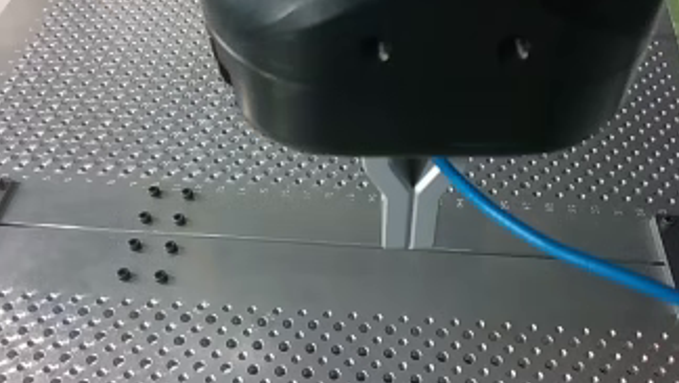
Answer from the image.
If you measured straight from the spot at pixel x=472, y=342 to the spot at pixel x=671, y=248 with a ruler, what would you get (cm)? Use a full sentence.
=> The spot at pixel x=472, y=342 and the spot at pixel x=671, y=248 sit about 19.8cm from each other.
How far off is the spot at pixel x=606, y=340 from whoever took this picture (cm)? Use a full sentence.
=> The spot at pixel x=606, y=340 appears at a camera distance of 47.9cm.
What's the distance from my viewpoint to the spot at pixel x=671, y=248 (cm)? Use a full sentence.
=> The range from the camera to the spot at pixel x=671, y=248 is 53.1cm.
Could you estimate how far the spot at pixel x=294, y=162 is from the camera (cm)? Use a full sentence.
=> The spot at pixel x=294, y=162 is at a depth of 60.8cm.
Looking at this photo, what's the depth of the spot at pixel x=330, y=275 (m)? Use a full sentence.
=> The spot at pixel x=330, y=275 is at a depth of 0.522m.
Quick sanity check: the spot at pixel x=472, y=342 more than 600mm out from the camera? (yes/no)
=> No.
